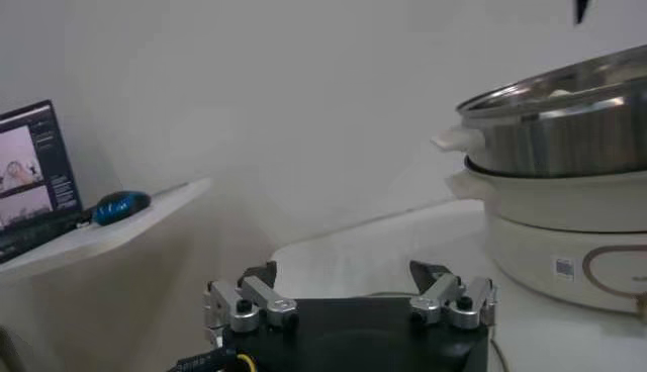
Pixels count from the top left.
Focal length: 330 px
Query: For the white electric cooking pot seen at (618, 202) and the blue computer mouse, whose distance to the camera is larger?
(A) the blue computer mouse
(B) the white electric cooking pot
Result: A
